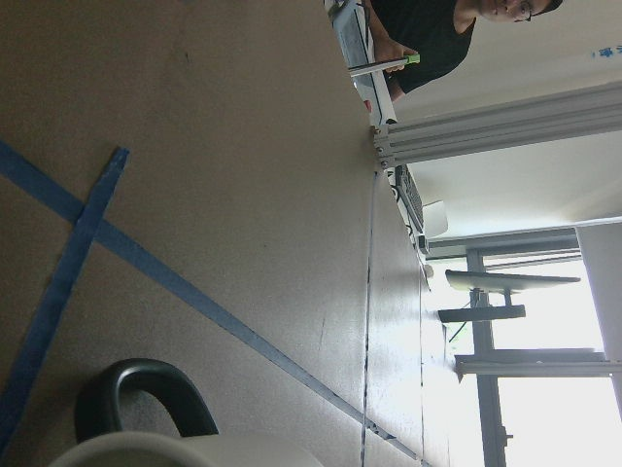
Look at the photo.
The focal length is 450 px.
Checking: how far is the spot at [358, 25] from the spot at [246, 104]? Answer in cm.
Answer: 92.6
Give me the range from the camera to the spot at [468, 276]. Answer in cm.
Answer: 128.8
the depth at the spot at [231, 203]? Answer in cm.
Answer: 27.6
how much behind the spot at [81, 36] is the spot at [301, 309]
Answer in cm.
Answer: 18.1
what depth is the spot at [358, 25] at
Answer in cm.
Answer: 111.3
Camera distance of the spot at [246, 104]? Answer in cm.
Answer: 30.7
How much distance separates the camera from the spot at [63, 440]? Answer in cm.
Answer: 15.4
